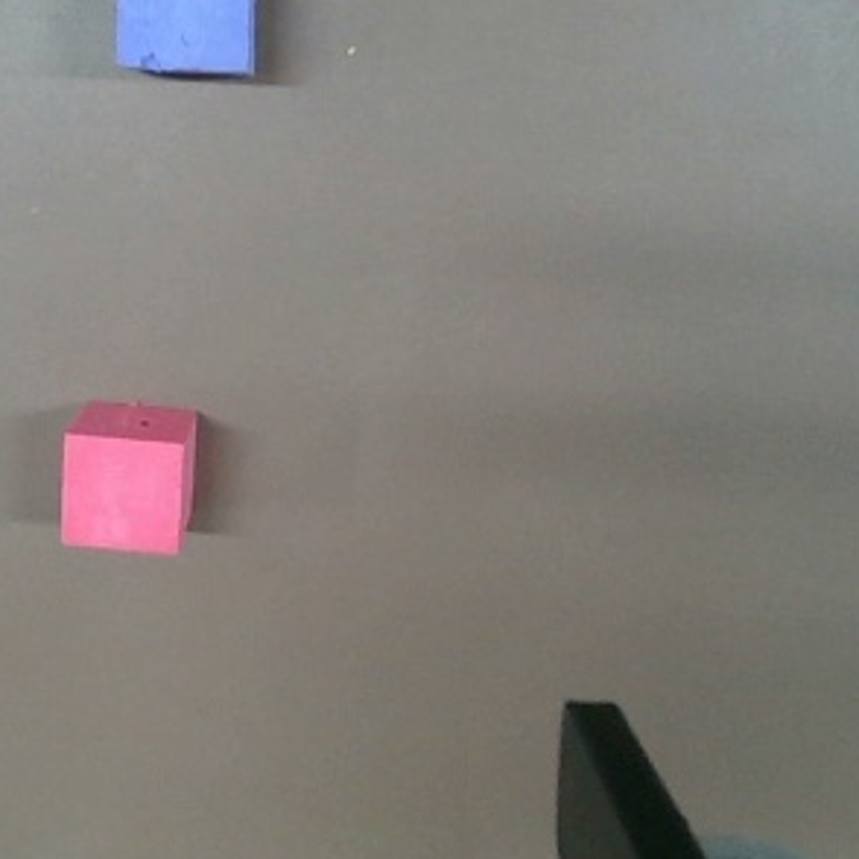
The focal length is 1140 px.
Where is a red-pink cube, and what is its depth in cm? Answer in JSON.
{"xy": [130, 483], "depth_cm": 56.6}
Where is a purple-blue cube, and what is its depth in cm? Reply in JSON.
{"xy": [191, 10], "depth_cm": 51.8}
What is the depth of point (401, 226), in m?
0.594
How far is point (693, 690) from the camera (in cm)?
64.4
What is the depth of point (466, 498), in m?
0.623
